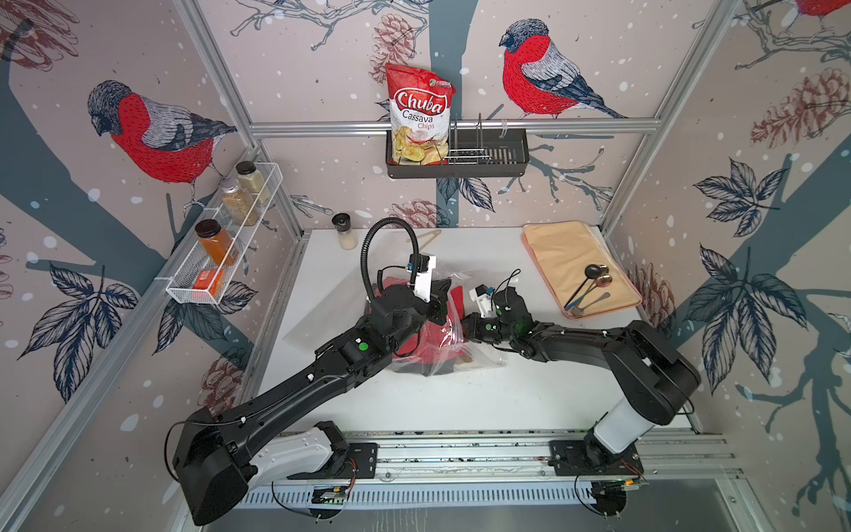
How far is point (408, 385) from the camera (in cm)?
86.6
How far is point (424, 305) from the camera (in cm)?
65.4
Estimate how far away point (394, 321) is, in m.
0.530
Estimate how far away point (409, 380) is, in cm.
87.2
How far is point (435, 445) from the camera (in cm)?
77.9
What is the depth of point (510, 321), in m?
0.719
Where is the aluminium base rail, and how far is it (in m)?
(535, 471), 0.739 m
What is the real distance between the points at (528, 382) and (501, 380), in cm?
7.4
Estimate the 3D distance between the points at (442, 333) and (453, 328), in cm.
3.1
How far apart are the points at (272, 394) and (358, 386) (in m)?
0.134
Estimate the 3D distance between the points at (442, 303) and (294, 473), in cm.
53.1
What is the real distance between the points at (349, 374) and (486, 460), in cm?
46.5
